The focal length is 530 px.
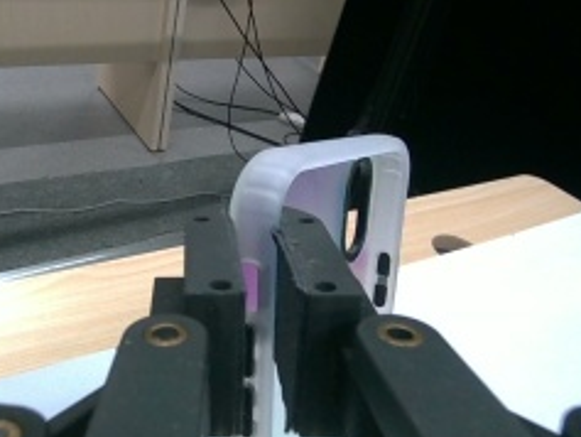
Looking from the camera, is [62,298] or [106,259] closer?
[62,298]

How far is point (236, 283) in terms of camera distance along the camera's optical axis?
8.3 centimetres

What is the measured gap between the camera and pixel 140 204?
1.594m

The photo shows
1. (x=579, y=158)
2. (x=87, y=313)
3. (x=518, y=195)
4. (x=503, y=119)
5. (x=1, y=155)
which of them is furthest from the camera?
(x=1, y=155)

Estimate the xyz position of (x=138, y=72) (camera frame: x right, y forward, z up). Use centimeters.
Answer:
(-52.9, 179.0, 50.8)

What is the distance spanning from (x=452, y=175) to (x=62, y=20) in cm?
115.8

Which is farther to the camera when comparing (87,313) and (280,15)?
(280,15)

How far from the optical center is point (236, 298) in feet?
0.263

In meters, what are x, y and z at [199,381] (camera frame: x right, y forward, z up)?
(-0.011, 0.062, -0.019)

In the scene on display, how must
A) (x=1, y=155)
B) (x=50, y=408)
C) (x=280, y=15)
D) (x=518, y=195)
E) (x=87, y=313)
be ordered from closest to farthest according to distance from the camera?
(x=50, y=408) < (x=87, y=313) < (x=518, y=195) < (x=1, y=155) < (x=280, y=15)

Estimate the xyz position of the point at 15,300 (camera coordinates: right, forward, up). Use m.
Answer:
(-0.196, 0.356, -0.059)

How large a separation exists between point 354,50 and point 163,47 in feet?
1.929

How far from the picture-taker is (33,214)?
4.677 feet

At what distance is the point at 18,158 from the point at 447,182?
4.308 ft

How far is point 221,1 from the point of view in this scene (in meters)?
1.610

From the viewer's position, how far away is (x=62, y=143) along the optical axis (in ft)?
5.746

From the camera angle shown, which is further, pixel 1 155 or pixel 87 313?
pixel 1 155

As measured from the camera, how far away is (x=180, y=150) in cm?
189.7

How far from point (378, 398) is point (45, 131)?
1.968m

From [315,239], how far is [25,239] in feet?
4.715

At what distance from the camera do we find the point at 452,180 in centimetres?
151.1

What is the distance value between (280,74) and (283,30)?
286mm

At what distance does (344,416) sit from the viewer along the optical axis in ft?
0.266
